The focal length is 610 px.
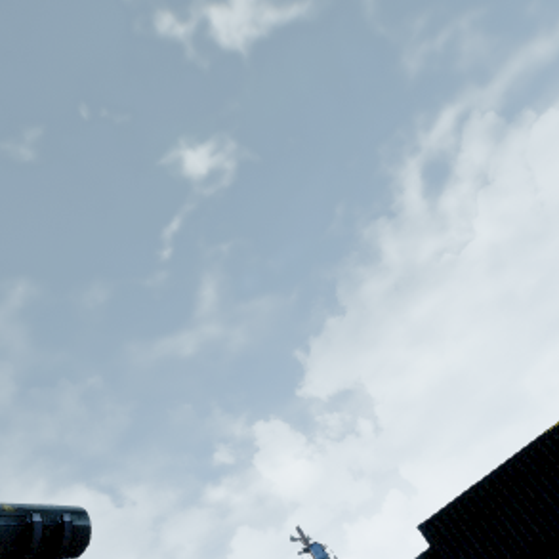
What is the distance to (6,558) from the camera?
7654mm

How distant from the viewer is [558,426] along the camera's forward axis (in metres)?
18.9

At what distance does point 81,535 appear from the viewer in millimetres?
8652

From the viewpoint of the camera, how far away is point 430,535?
19.3 meters
